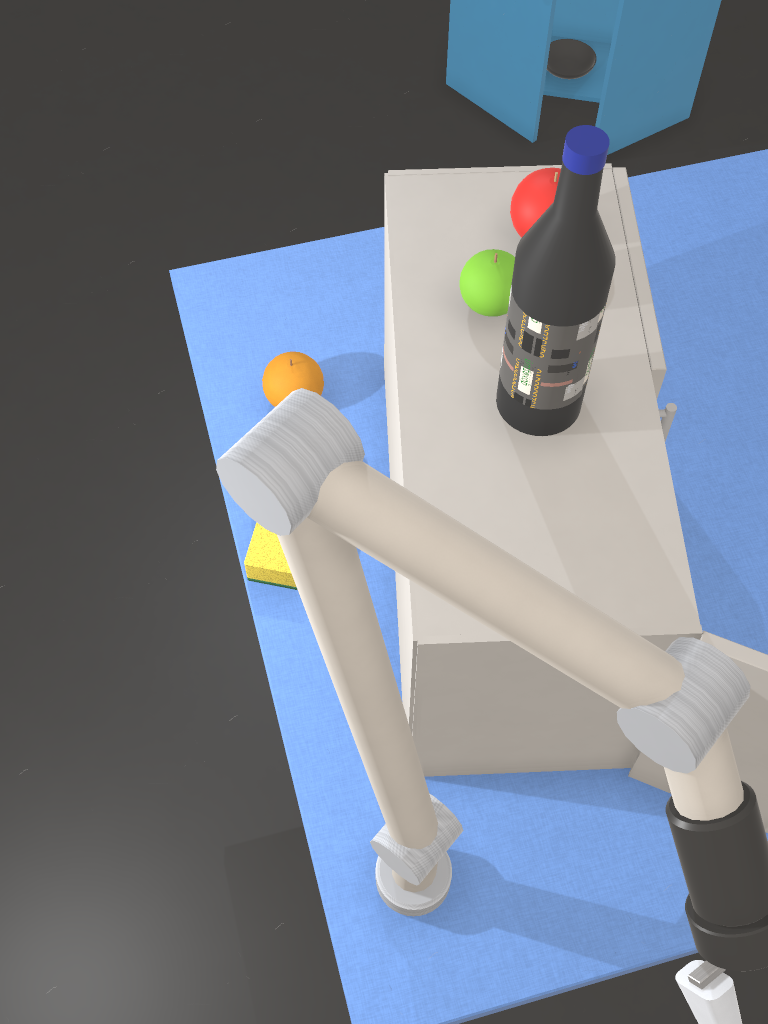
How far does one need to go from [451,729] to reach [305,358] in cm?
51.8

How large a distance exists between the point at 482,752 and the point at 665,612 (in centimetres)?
29.2

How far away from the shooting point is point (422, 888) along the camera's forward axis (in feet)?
3.751

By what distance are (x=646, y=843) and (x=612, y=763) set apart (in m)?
0.084

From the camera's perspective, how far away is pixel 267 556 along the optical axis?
4.357 feet

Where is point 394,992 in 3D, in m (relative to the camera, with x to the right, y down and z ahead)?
(0.010, 0.450, 1.137)

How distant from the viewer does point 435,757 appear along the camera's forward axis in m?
1.195

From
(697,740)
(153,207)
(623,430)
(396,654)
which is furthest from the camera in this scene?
(153,207)

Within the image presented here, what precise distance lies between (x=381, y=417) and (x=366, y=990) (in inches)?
25.80

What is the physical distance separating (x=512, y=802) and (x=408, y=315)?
1.638 feet

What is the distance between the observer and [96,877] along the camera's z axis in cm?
200.6

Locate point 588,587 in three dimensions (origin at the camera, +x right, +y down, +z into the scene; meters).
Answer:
(0.167, 0.062, 0.989)

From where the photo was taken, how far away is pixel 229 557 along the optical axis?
231.4cm

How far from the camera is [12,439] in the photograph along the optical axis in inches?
96.52

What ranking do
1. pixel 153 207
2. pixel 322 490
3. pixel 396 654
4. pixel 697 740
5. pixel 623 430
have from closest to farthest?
pixel 322 490, pixel 697 740, pixel 623 430, pixel 396 654, pixel 153 207

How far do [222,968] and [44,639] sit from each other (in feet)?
2.231

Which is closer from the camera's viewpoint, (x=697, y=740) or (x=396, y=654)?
(x=697, y=740)

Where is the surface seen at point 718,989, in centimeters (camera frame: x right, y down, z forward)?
(21.2, 30.2, 76.8)

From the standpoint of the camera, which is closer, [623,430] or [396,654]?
[623,430]

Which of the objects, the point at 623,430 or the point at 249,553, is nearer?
the point at 623,430

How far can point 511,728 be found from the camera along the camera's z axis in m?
1.134

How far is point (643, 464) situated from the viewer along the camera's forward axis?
1.050m

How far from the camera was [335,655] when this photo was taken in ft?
2.602
